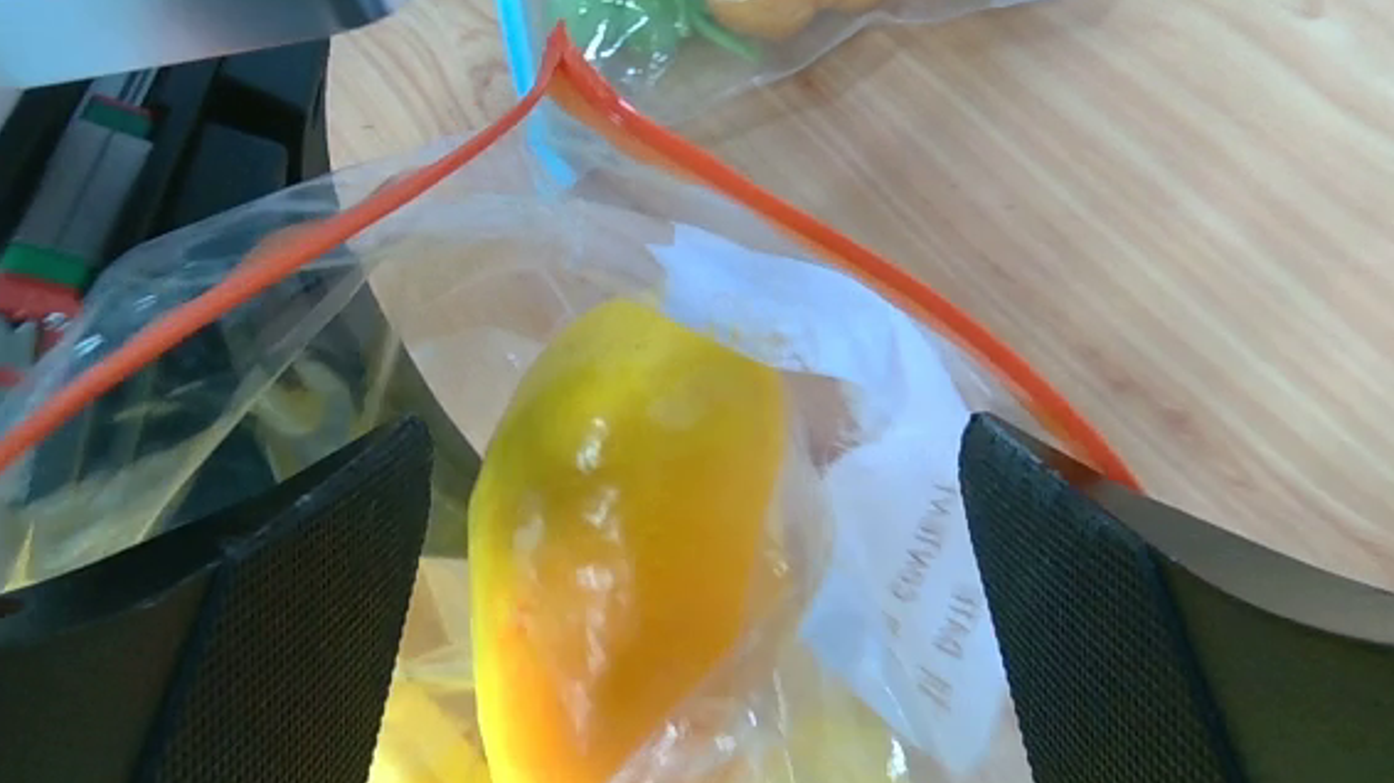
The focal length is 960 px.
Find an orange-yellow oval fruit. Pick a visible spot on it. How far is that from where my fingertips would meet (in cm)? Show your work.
Where the fingertips would meet: pixel (696, 449), depth ≈ 14.9 cm
Orange-yellow oval fruit: pixel (619, 518), depth ≈ 16.4 cm
Forward = object depth - fingertip depth = 16.4 - 14.9 = 1.5 cm
Right of the fingertips ≈ -1.3 cm
Down from the fingertips ≈ 1.4 cm
Total distance = sqrt(forward^2 + right^2 + down^2) = sqrt(1.5^2 + (-1.3)^2 + 1.4^2) = 2.4 cm
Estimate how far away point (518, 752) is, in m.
0.167
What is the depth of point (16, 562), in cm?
13.6
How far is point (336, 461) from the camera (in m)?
0.124
